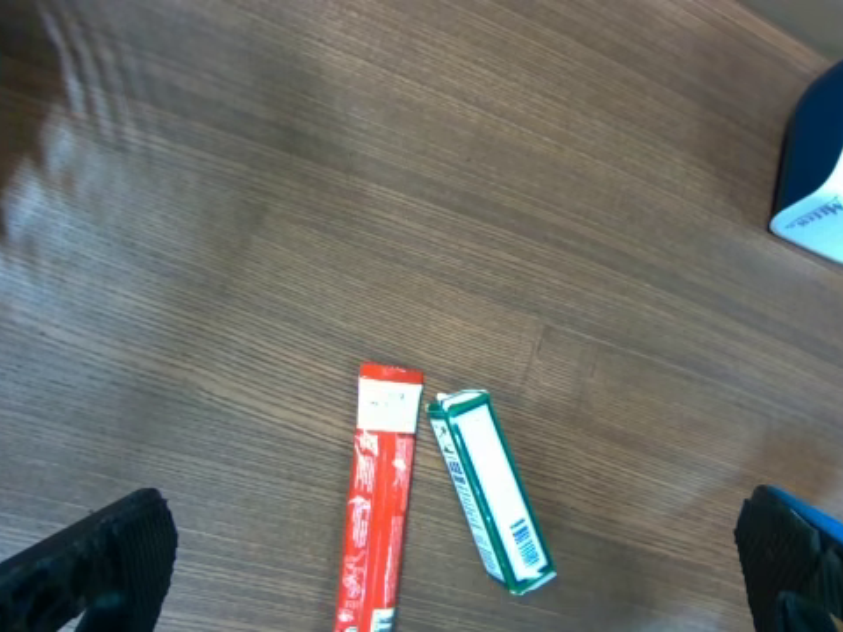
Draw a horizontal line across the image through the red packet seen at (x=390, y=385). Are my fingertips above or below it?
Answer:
Below
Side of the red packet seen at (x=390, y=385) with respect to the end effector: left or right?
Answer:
Left
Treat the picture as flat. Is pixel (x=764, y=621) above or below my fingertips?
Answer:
Below
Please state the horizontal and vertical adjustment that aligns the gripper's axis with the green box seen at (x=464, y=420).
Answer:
0.3 centimetres right, then 9.0 centimetres down
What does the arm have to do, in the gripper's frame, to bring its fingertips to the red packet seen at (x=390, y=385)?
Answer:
3.4 centimetres left, then 8.6 centimetres down, then 17.4 centimetres forward
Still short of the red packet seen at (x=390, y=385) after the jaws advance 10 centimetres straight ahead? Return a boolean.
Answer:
True
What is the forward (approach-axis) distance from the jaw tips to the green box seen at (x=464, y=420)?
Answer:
15.0 centimetres
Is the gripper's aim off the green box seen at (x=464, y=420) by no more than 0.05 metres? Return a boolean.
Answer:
False
